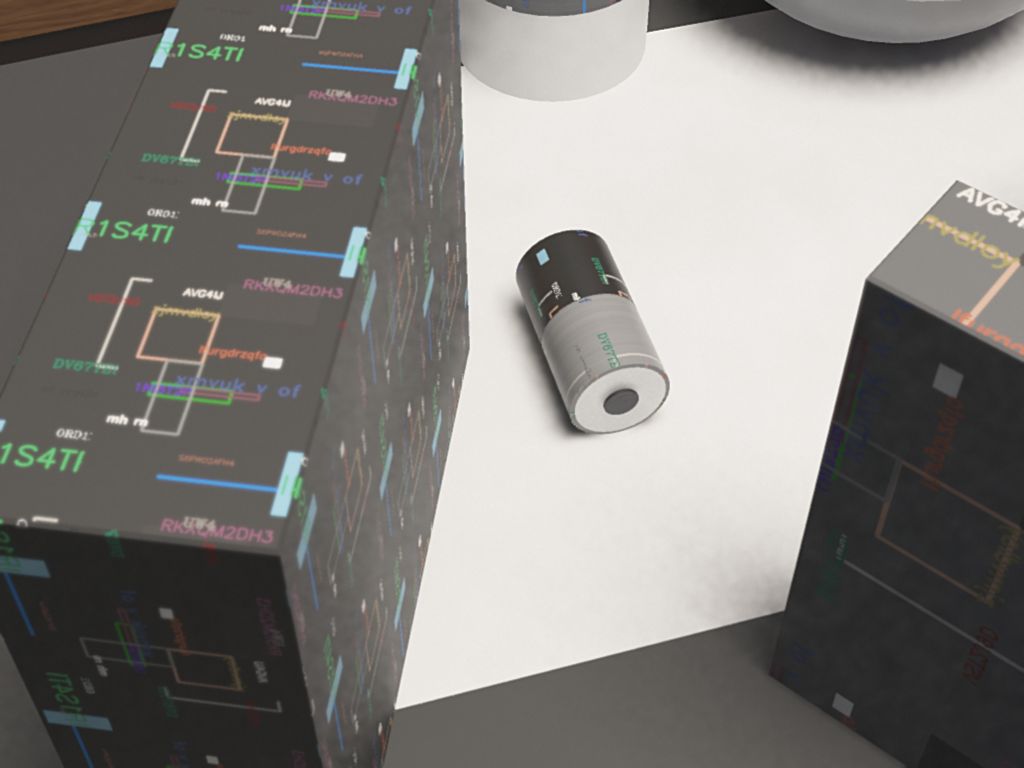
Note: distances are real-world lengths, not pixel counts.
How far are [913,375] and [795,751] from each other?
14.4 centimetres

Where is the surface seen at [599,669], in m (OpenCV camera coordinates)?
(0.025, 0.081, 0.450)

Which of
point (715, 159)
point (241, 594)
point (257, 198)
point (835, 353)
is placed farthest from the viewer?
point (715, 159)

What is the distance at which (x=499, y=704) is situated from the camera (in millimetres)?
443

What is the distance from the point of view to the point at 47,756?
1.419 ft

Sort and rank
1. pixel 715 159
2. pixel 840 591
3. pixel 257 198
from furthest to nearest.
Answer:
pixel 715 159, pixel 840 591, pixel 257 198

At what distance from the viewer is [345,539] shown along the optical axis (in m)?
0.339

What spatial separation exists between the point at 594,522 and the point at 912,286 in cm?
18.1

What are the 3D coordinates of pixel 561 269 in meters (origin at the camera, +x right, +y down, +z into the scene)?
(0.016, -0.037, 0.506)

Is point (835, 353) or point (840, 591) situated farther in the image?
point (835, 353)

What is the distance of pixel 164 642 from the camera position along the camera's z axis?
30.8 centimetres

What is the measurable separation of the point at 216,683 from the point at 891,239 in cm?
33.0

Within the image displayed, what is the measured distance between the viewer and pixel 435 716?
0.440 meters

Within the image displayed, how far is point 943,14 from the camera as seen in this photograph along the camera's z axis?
57.6cm

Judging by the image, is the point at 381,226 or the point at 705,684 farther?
the point at 705,684

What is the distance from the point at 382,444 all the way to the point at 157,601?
8.9 centimetres

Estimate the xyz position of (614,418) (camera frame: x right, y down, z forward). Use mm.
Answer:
(32, 11, 498)

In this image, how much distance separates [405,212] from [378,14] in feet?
0.160

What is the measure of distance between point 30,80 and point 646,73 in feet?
0.790

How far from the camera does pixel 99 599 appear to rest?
0.980 feet

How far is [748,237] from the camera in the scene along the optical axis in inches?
22.09

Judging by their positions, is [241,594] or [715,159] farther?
[715,159]

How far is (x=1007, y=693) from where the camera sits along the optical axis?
379 mm
